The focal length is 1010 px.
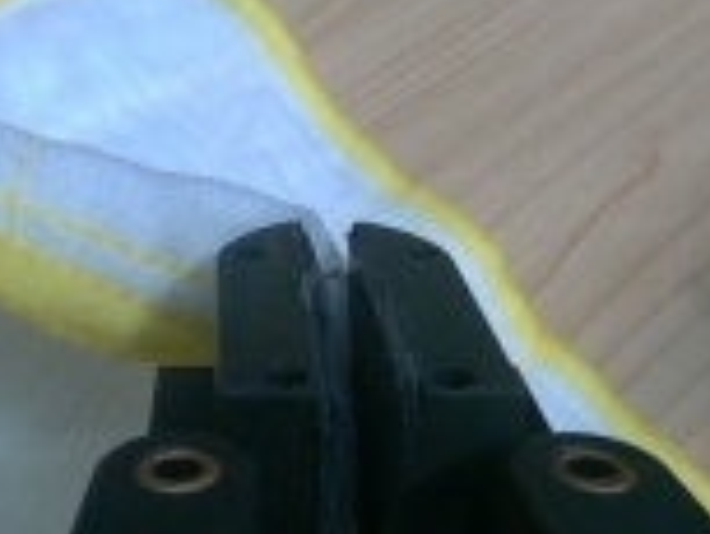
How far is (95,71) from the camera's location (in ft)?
0.693

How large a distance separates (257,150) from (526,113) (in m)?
0.072

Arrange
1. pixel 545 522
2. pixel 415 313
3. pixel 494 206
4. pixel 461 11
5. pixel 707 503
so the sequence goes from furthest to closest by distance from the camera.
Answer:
pixel 461 11 → pixel 494 206 → pixel 707 503 → pixel 415 313 → pixel 545 522

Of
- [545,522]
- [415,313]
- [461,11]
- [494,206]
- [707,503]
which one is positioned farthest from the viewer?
[461,11]

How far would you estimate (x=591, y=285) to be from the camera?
0.222 m

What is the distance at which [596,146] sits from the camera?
247 mm

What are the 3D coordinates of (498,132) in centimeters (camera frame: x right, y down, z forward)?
(3.2, -3.1, 24.0)

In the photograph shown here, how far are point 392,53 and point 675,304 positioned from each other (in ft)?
0.283

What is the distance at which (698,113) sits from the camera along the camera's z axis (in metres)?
0.265

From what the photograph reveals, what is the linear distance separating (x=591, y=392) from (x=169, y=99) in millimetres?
105

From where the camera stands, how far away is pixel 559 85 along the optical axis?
25.6cm

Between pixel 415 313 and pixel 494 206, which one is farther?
pixel 494 206

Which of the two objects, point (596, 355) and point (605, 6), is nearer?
point (596, 355)

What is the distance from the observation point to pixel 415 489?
3.09 inches

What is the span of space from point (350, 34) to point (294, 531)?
0.598ft

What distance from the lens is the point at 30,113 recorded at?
7.88 inches

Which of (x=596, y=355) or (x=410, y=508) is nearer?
(x=410, y=508)

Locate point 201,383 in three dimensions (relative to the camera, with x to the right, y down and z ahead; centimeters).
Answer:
(-1.4, 1.0, 9.0)

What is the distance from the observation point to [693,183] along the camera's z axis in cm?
25.0

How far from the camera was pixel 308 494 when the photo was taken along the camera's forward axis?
0.262 feet

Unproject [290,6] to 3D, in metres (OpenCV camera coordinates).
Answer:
(-0.016, -0.063, 0.246)

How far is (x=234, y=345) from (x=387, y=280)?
0.067 ft
